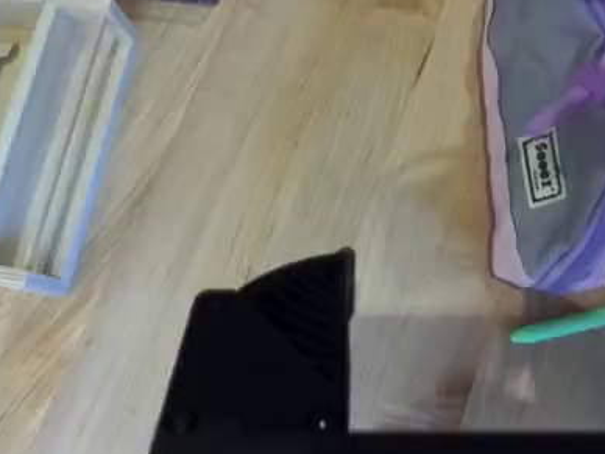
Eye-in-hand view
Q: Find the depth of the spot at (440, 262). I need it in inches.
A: 13.1 in
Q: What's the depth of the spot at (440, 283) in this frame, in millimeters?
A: 330 mm
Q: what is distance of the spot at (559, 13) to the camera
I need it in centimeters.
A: 27.8 cm
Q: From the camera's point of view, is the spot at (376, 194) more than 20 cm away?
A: yep
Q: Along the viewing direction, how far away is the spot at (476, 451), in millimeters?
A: 84 mm
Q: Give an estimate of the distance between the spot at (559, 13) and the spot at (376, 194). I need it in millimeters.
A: 141 mm
